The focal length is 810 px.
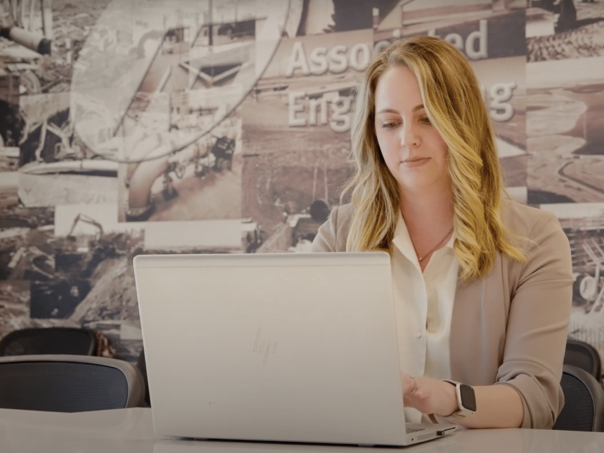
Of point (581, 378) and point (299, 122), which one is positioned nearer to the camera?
point (581, 378)

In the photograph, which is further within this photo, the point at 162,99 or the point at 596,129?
the point at 162,99

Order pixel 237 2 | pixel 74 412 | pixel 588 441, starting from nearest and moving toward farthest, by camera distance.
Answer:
pixel 588 441, pixel 74 412, pixel 237 2

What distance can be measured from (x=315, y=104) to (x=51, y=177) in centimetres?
166

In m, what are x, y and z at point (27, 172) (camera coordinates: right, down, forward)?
(-1.63, -0.32, 4.83)

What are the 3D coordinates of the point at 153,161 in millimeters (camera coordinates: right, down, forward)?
(-831, -364, 4565)

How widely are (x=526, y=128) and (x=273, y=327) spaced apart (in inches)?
117

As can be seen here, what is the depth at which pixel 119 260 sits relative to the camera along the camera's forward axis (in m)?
4.59

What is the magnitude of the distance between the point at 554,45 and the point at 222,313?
3.10m

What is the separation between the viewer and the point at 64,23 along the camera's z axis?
15.8ft

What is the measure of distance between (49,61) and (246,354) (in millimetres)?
4063

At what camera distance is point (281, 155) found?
4317mm

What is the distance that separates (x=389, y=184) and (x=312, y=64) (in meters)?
2.36

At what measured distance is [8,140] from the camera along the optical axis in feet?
16.1

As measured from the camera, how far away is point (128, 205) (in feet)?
15.0

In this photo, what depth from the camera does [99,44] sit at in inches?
187

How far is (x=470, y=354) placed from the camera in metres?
1.81

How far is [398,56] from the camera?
1.93 m

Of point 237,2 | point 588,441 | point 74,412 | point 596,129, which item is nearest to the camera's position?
point 588,441

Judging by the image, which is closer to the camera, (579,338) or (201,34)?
(579,338)

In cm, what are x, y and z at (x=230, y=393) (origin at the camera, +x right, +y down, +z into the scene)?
(-11, 25, 124)

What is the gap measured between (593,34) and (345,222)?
7.40ft

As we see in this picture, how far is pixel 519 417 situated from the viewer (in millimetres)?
1533
